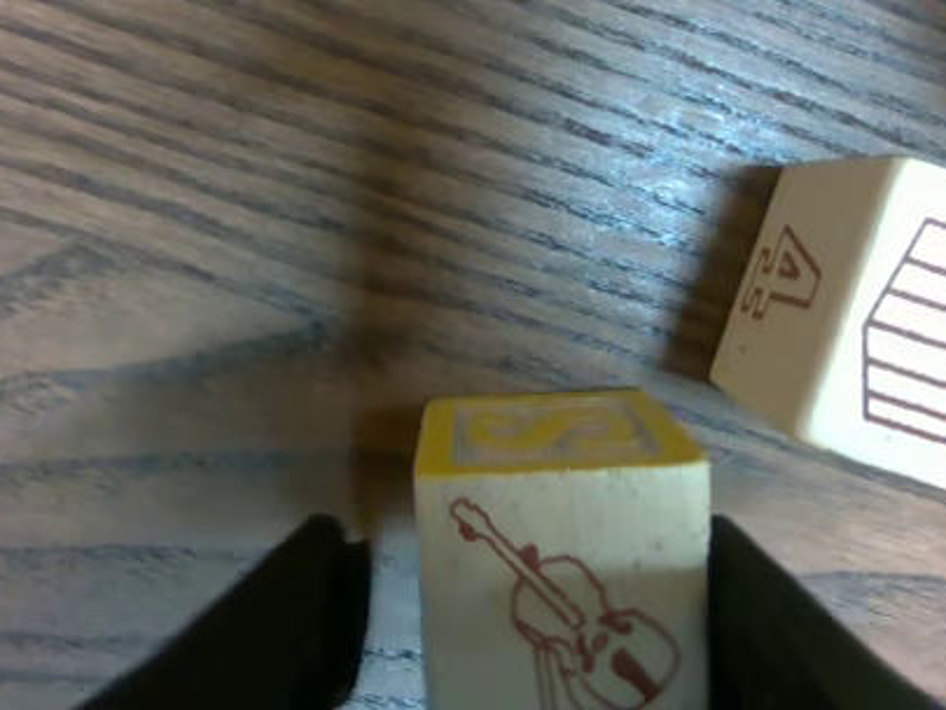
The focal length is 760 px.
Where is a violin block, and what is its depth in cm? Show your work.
Location: (561, 512)
Edge pixels: (419, 548), (708, 548)
Size in the image = 708 − 419 = 289 px
Physical size ≈ 2.9 cm
Distance = focal length × physical size / size in the image = 760 × 2.9 / 289 = 7.6 cm
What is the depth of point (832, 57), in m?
0.10
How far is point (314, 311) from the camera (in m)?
0.10
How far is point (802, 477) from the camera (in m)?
0.11
